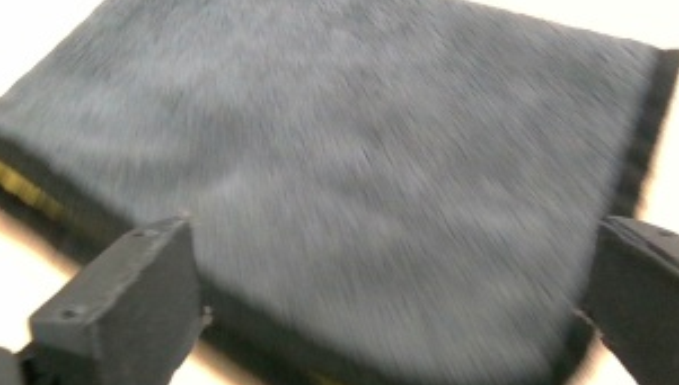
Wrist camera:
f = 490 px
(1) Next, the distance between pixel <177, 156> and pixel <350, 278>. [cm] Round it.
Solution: 8 centimeters
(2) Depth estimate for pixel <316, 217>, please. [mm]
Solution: Its depth is about 158 millimeters.
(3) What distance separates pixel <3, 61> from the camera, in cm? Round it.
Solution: 21 centimeters from the camera.
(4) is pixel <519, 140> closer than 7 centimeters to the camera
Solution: No.
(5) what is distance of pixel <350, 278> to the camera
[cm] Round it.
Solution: It's about 14 centimeters away.
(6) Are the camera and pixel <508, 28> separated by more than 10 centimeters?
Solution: Yes.
